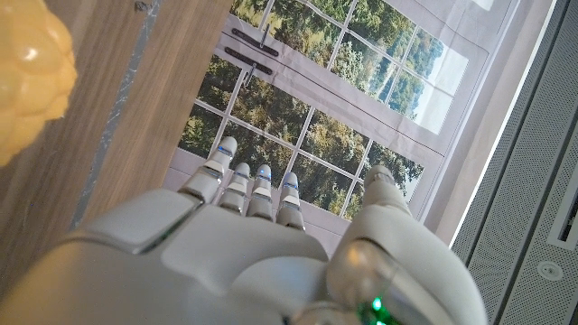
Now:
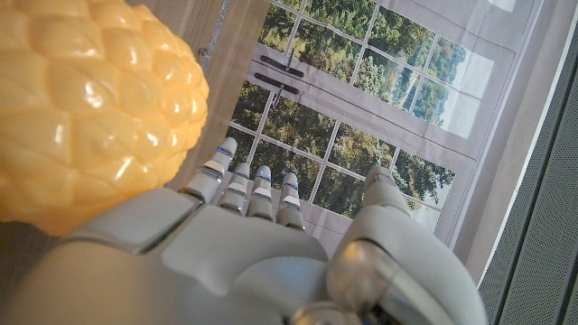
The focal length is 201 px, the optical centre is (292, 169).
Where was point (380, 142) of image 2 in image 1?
[354, 132]
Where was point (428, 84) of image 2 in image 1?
[405, 76]
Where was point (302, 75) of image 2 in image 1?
[276, 54]
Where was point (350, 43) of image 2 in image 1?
[330, 25]
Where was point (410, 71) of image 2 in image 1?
[388, 62]
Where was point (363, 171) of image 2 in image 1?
[336, 160]
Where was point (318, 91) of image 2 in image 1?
[293, 74]
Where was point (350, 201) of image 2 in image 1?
[321, 191]
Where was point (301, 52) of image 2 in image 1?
[276, 29]
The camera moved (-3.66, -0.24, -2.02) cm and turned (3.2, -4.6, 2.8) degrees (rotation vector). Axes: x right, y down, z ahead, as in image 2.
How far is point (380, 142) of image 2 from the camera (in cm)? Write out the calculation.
Match in image 1: (354, 132)
Lens distortion: small
Corrected for the turn = (354, 132) rotated by (-3.2, 4.6, -2.8) degrees = (370, 139)
Parallax in x = 370 - 380 = -10 px
Pixels from centre = 370 - 292 = 78 px
Depth = (focal length * move right - pixels from centre * move ahead) / parallax = (201 * (-3.66) - 78 * (-2.02)) / (-10) = (-735.66 - (-157.56)) / (-10) = -578.1 / (-10) = 57.8 cm
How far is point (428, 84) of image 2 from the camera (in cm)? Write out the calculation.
Match in image 1: (405, 76)
Lens distortion: small, but non-square pixels can throw off triangulation
Depth by eye: about 59.3 cm
